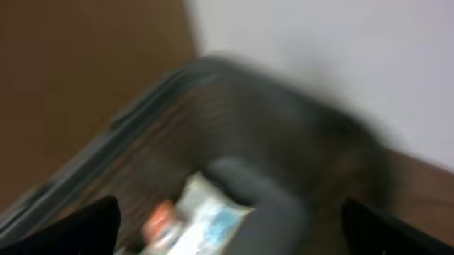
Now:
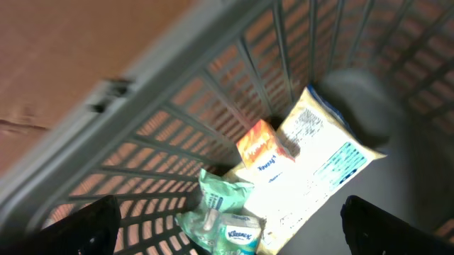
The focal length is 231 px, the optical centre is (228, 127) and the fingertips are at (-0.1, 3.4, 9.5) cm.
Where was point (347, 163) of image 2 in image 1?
[227, 221]
